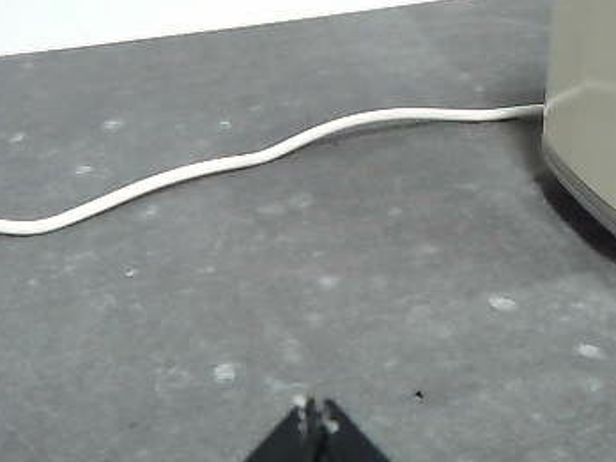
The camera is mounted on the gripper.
Distance from camera: which is greater, the spot at pixel [604, 455] or the spot at pixel [530, 294]? Reply in plain English. -> Looks like the spot at pixel [530, 294].
Which is closer to the camera if you compare the spot at pixel [562, 204] and the spot at pixel [595, 13]? Reply in plain English. -> the spot at pixel [595, 13]
Is the separation between the spot at pixel [521, 388] and the camera under 40 centimetres? (Y/N) -> Y.
what is distance of the spot at pixel [563, 363] to the camera
Reply in plain English. -> 31.3 centimetres or so.
